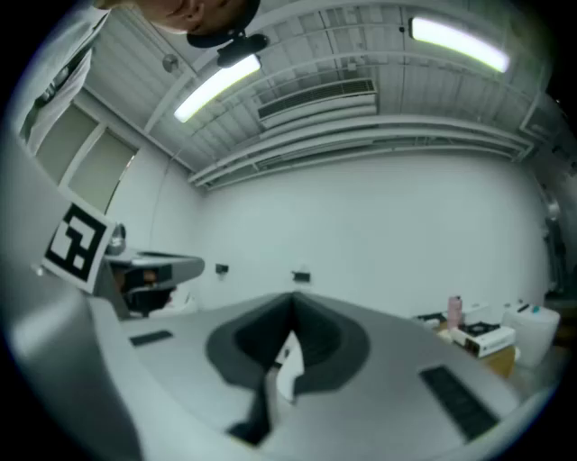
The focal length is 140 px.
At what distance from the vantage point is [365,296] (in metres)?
1.04

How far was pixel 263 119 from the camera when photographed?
132.2 cm

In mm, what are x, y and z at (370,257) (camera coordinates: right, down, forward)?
(747, 292, 1150)

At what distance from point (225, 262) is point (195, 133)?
221.2 cm

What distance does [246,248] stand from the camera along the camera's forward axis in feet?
5.70

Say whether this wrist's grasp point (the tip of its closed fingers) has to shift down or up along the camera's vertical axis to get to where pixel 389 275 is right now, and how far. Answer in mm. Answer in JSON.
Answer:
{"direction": "down", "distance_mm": 397}

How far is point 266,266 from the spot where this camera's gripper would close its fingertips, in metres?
1.51

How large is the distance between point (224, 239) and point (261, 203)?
0.82m

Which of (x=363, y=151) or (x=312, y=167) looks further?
(x=312, y=167)

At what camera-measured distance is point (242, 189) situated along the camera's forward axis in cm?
224.7

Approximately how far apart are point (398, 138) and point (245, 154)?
6.843 ft

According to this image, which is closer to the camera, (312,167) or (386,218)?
(386,218)

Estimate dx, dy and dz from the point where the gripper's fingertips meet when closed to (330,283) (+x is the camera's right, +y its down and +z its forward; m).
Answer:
(0.379, 0.493, 1.103)

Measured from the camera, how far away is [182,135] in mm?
1764

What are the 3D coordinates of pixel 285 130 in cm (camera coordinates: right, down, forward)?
(-7.4, -117.1, 144.7)

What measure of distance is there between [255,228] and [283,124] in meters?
1.38

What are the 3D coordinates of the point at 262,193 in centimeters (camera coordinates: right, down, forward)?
(-43.5, -50.2, 199.9)

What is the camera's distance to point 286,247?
1.52m

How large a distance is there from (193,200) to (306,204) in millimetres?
2416

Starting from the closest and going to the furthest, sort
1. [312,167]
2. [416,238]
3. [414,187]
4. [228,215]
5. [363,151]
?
[416,238], [414,187], [363,151], [312,167], [228,215]

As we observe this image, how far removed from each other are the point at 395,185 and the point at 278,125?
1.57 m

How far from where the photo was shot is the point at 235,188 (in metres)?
2.33

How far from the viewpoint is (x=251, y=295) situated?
4.814ft

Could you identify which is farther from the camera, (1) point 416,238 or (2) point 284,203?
(2) point 284,203

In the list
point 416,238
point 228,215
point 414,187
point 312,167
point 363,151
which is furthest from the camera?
point 228,215

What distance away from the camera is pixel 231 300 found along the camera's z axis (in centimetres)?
155.0

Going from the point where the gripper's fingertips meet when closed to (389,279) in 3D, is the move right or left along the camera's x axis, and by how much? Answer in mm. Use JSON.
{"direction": "right", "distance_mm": 881}
